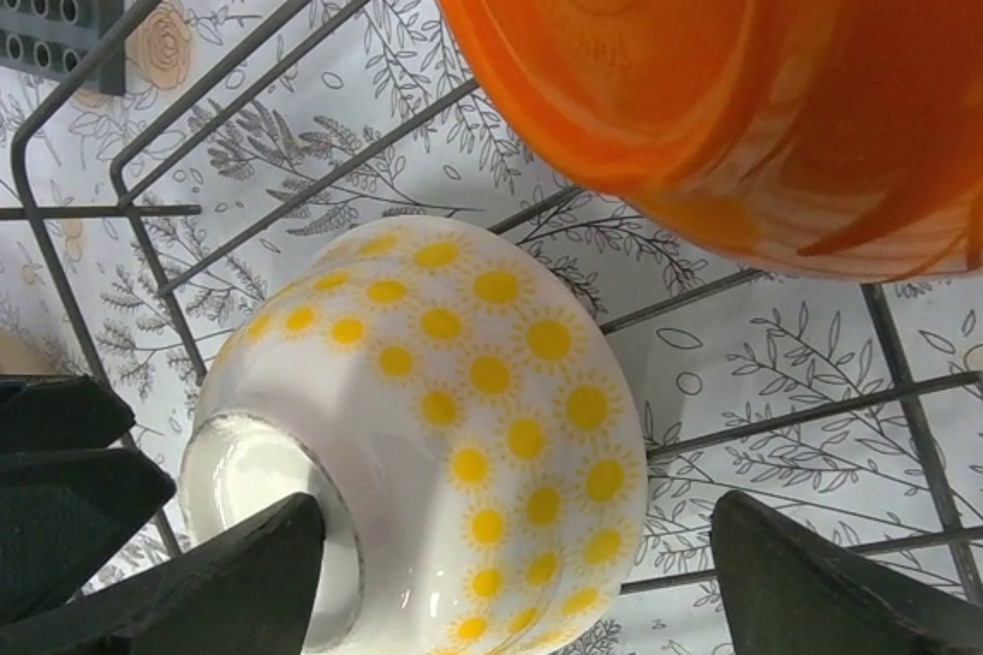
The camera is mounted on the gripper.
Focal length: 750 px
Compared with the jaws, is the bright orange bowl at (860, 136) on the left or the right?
Right
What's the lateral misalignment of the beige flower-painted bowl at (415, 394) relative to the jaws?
1.9 cm to the left
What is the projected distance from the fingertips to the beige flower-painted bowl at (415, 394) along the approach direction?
1.2 cm
